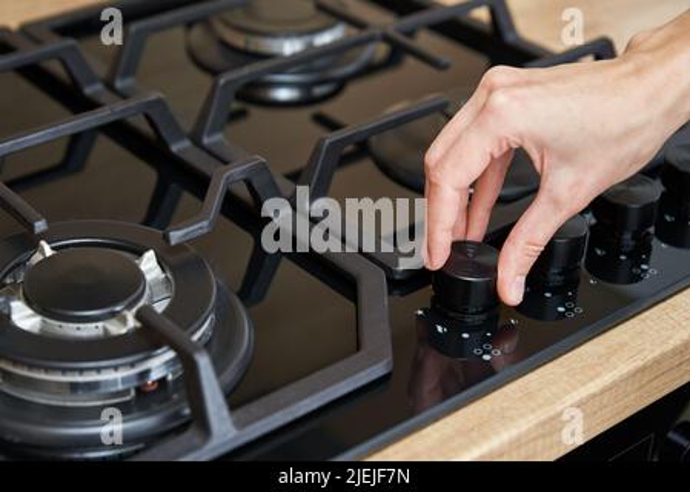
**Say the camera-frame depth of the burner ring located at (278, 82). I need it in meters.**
Roughly 1.166 meters.

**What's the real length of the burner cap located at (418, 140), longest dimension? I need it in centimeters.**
Roughly 10.1 centimeters.

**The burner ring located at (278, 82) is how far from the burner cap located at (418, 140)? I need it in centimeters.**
Roughly 12.1 centimeters.

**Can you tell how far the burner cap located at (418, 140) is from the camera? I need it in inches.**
Roughly 42.9 inches.

